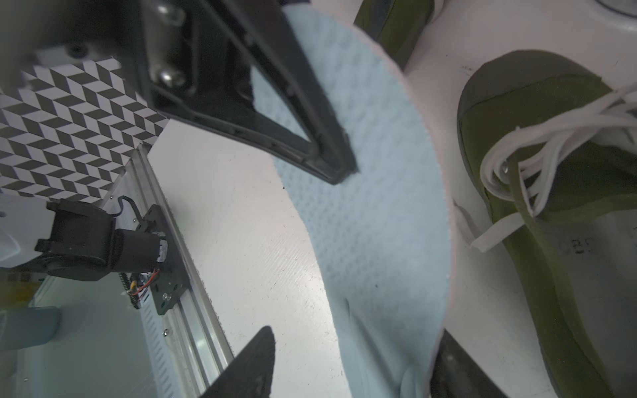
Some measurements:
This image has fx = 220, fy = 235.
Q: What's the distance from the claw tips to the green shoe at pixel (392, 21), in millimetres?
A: 264
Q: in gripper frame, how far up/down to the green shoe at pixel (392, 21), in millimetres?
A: up 141
